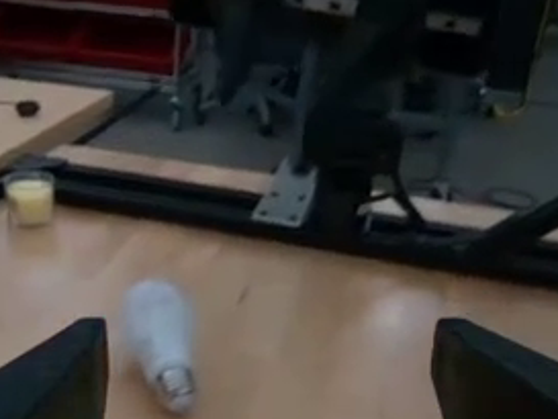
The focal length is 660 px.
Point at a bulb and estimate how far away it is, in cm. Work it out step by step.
Location: (158, 336)
Edges: (155, 278), (158, 399)
Apparent size = sqrt((158 - 155)**2 + (399 - 278)**2) = 121 px
Actual size ~ 8.6 cm
Depth = focal length * actual size / apparent size = 660 * 8.6 / 121 = 46.9 cm
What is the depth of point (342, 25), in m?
0.359
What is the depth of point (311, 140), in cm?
62.2
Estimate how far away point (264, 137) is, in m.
3.230
